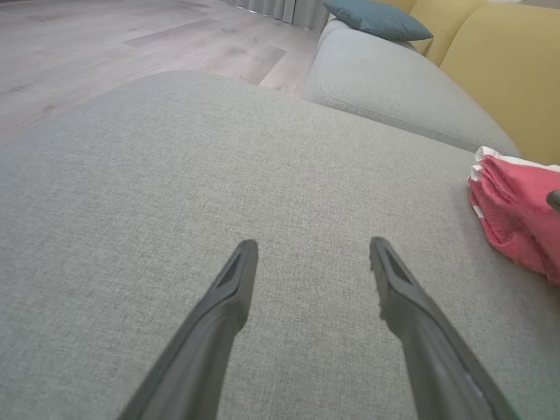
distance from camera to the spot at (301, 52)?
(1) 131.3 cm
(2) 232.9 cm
2
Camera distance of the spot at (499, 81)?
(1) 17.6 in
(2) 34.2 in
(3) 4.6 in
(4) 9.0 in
2
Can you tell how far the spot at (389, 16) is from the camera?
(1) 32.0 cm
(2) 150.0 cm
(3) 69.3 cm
2
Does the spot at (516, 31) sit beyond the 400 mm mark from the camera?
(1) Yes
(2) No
1
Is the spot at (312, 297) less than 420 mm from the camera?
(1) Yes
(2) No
1
